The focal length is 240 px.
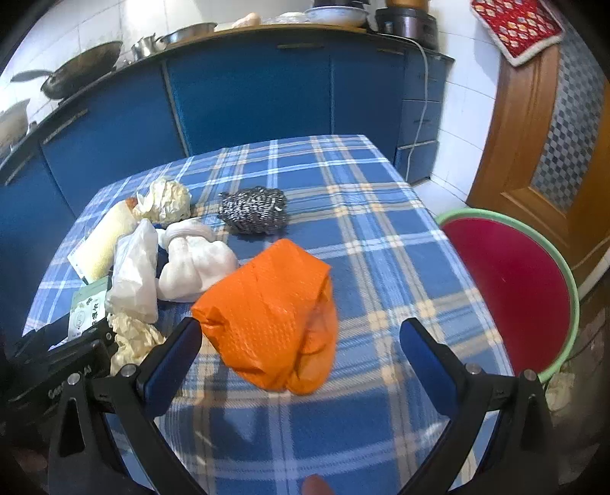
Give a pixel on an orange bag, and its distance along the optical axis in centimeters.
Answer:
[271,316], 12.3 centimeters

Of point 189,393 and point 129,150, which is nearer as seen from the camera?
point 189,393

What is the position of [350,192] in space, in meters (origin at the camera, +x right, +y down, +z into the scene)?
(0.053, -0.065, 0.247)

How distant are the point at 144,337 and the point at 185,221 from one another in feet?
0.29

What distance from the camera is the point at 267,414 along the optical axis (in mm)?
110

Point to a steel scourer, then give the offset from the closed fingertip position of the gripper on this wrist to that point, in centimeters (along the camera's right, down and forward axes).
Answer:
(254, 209), offset (-4.1, -7.1, 5.7)

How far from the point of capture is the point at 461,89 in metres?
0.76

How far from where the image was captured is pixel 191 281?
0.498 ft

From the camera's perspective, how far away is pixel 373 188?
0.25 meters

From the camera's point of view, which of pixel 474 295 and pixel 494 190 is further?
pixel 494 190

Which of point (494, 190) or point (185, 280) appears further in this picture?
point (494, 190)

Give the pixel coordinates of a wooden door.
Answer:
(553, 133)

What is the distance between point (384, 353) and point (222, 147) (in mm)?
624

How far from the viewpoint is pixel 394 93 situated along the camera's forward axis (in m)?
0.73

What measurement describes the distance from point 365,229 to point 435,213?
108.3 cm

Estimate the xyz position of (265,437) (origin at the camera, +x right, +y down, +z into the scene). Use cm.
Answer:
(-2.1, 10.5, 10.0)

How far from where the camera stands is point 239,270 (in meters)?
0.15

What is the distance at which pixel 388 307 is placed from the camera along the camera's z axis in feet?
0.50

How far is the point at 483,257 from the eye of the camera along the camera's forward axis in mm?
291

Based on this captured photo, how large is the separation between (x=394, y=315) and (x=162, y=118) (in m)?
0.62
